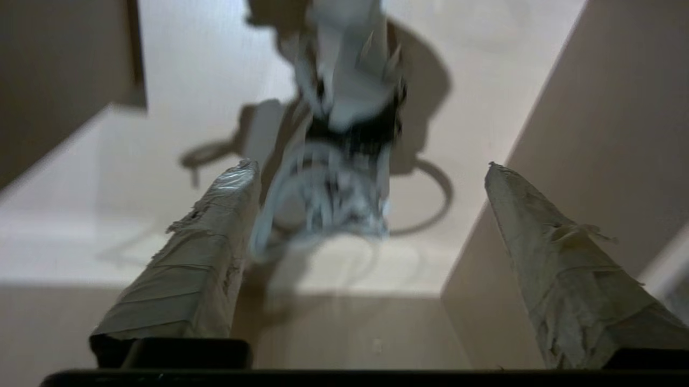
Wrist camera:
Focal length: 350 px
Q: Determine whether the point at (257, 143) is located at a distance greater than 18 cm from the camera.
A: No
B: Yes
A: B
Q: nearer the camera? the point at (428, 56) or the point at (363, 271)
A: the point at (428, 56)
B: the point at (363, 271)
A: A
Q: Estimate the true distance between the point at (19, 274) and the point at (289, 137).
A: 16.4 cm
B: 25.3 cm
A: B
